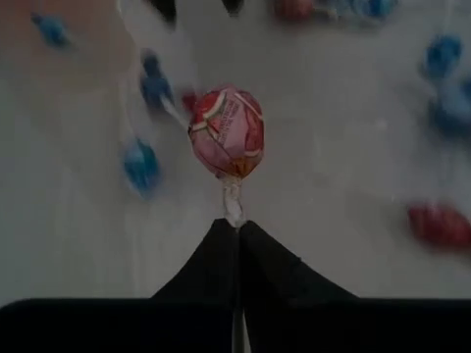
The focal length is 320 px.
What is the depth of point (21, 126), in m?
0.224
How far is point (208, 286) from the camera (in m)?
0.061
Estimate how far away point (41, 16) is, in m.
0.273
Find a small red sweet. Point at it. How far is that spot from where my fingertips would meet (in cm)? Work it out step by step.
Where the fingertips would meet: at (236, 232), depth ~ 10.9 cm
Small red sweet: at (442, 226), depth ~ 14.9 cm
Forward = object depth - fingertip depth = 14.9 - 10.9 = 4.0 cm
Right of the fingertips ~ 10.1 cm
Down from the fingertips ~ 0.5 cm
Distance = sqrt(forward**2 + right**2 + down**2) = sqrt(4.0**2 + 10.1**2 + 0.5**2) = 10.9 cm
